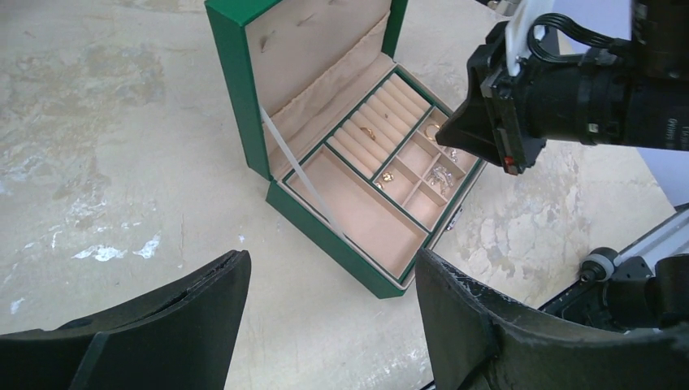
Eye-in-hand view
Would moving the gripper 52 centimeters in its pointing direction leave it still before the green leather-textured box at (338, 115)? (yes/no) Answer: no
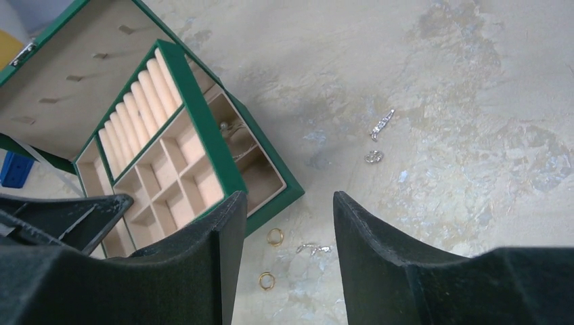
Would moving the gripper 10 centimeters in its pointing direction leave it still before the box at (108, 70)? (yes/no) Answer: yes
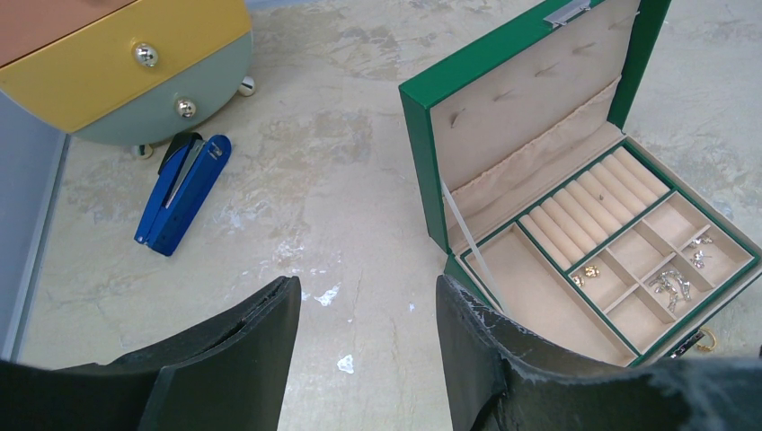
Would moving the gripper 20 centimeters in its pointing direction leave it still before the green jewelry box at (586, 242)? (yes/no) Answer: no
